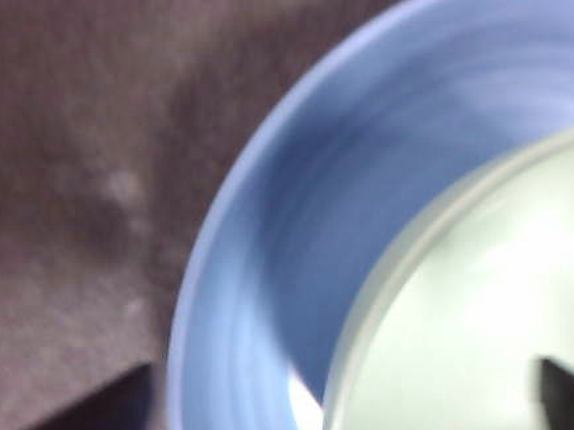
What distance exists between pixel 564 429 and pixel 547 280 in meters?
0.072

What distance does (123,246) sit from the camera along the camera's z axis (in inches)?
6.21

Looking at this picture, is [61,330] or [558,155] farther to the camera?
[61,330]

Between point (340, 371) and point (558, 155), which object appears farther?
point (558, 155)

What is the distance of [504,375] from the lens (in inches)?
6.55

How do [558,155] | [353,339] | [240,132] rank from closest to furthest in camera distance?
[353,339]
[558,155]
[240,132]

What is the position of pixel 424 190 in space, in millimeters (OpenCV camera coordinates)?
(38, -7, 161)

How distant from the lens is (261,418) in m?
0.158

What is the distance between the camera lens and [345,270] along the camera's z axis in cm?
16.1

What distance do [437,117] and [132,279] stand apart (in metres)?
0.091

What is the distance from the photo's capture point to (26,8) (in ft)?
0.484

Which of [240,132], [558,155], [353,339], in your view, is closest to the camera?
[353,339]

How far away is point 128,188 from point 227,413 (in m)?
0.062

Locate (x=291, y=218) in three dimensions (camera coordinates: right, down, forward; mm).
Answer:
(1, 1, 150)

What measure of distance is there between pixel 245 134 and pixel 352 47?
40mm

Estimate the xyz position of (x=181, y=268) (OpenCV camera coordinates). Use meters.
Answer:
(-0.028, 0.014, 0.161)

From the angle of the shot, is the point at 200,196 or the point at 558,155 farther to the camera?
the point at 200,196

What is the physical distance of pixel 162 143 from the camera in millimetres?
156

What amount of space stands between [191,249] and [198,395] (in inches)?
1.49

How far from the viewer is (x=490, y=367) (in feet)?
0.543

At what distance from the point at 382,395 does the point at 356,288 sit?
0.029 m

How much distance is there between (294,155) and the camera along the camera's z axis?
0.463 feet

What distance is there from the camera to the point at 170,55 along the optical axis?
153 millimetres
